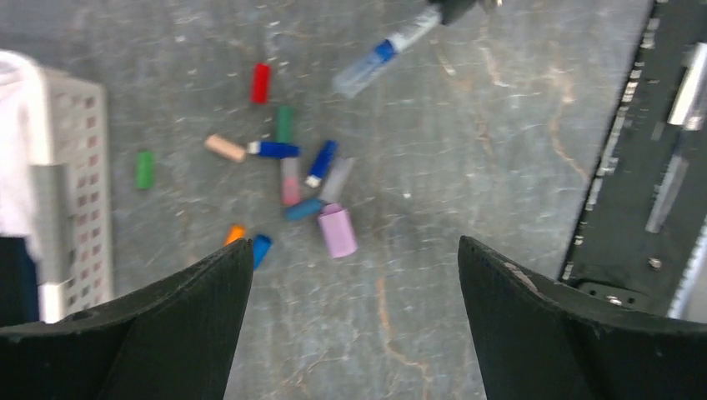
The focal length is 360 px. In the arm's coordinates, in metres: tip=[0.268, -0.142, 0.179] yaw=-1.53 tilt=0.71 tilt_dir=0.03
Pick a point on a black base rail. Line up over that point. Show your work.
Black base rail: at (650, 167)
Going straight down, the gripper lands at: (355, 189)
Error right in the picture: about 0.268 m
Error up in the picture: about 0.016 m
Picture right, in the arm's axes = (cos(yaw), sin(yaw)) = (cos(-1.53), sin(-1.53)) = (0.041, -0.999)
Picture up, in the arm's axes = (-sin(yaw), cos(yaw)) = (0.999, 0.041)
Move = error right * picture right + error up * picture up = 0.268 * (0.041, -0.999) + 0.016 * (0.999, 0.041) = (0.027, -0.267) m
New position = tip + move = (0.268, -0.142) + (0.027, -0.267) = (0.295, -0.409) m
Distance to move = sqrt(0.027^2 + (-0.267)^2) = 0.268 m
Lined up already (within 0.02 m)? 0.268 >= 0.02, so no
